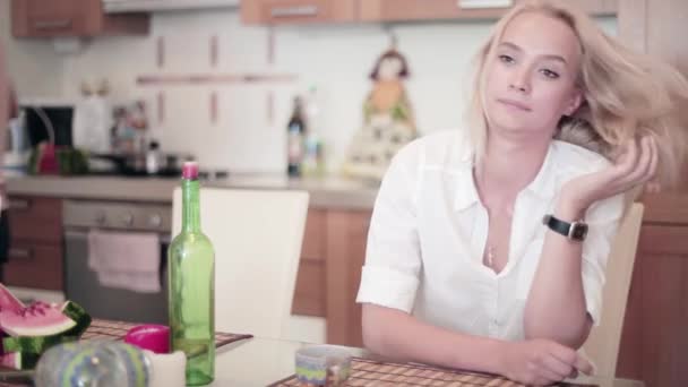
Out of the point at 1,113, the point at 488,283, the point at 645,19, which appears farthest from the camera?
the point at 645,19

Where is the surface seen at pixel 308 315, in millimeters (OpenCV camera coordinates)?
(-121, 414, 3223)

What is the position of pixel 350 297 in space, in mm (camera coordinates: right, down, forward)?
(21, 343, 3137)

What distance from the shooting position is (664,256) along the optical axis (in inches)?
112

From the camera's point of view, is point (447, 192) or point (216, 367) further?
point (447, 192)

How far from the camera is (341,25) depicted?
365 centimetres

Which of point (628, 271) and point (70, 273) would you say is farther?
point (70, 273)

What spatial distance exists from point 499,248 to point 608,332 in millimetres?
300

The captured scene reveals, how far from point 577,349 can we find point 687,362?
132 centimetres

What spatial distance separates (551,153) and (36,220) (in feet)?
7.91

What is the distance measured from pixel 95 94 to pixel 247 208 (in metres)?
2.13

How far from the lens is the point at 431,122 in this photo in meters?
3.55

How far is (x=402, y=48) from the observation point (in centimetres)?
356

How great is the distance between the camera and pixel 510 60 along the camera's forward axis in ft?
5.68

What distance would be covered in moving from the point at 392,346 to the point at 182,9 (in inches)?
102

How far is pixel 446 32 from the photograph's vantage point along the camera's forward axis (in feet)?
11.5

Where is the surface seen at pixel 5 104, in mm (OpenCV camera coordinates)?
(-878, -230, 2457)

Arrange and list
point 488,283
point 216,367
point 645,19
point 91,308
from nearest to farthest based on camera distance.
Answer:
point 216,367 → point 488,283 → point 645,19 → point 91,308

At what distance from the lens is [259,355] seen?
1.52 metres

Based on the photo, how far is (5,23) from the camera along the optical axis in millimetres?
3963

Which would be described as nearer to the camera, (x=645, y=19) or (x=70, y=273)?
(x=645, y=19)

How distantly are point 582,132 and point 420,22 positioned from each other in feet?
5.65

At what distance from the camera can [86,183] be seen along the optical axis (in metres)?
3.51
